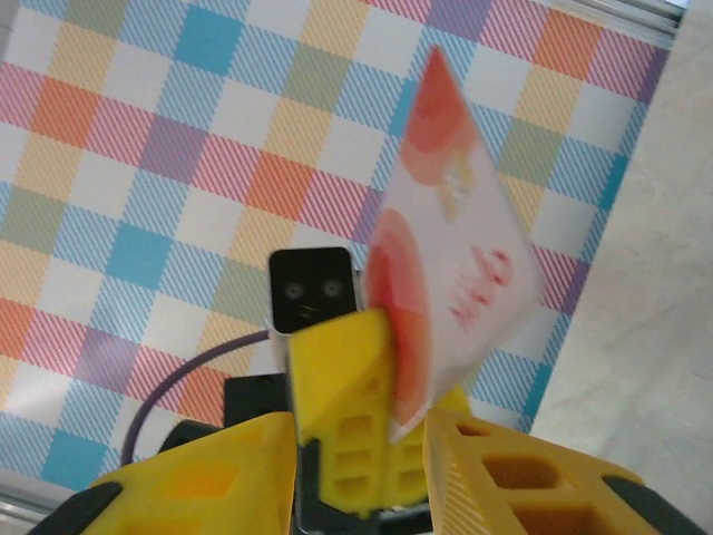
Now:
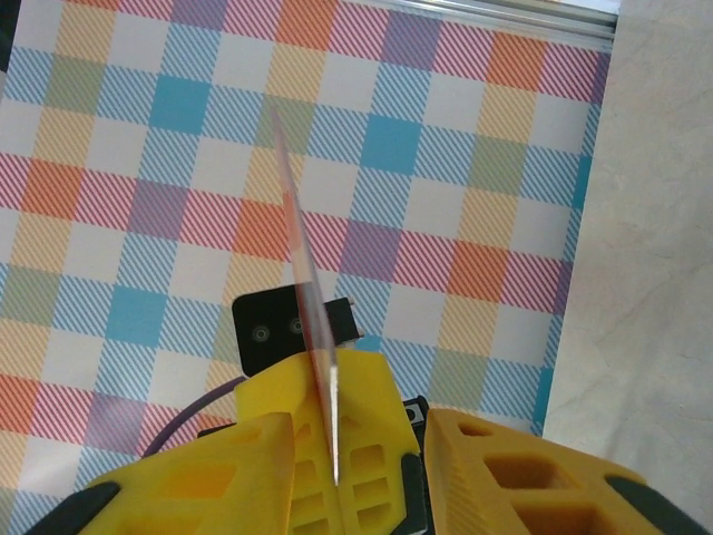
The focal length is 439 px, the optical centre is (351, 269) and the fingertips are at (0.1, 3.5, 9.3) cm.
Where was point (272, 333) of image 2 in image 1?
[305, 292]
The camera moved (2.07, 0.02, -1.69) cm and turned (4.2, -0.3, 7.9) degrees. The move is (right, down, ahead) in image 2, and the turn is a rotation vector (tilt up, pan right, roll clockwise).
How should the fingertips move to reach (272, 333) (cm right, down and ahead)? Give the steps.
In image 1: (305, 292)
Lens distortion: small
With the camera's turn undone = (305, 292) rotated by (-4.2, 0.3, -7.9) degrees = (313, 330)
Shift in x = 313 - 272 = 41 px
Pixels from centre = 313 - 351 = -38 px
Depth = (focal length × move right - pixels from centre × move ahead) / shift = (439 × 2.07 - (-38) × (-1.69)) / 41 = (908.73 - 64.22) / 41 = 844.51 / 41 = 20.6 cm
Right of the camera = (x - centre x) × depth / focal length = (272 - 351) × 20.6 / 439 = -3.7 cm
Down from the camera = (y - centre y) × depth / focal length = (333 - 269) × 20.6 / 439 = 3.0 cm
From the fingertips = (right, down, depth) - fingertips = (-3.7, 3.0, 20.6) - (0.1, 3.5, 9.3) = (-3.8, -0.5, 11.3) cm
If I closed now, would that point be between the fingertips? no
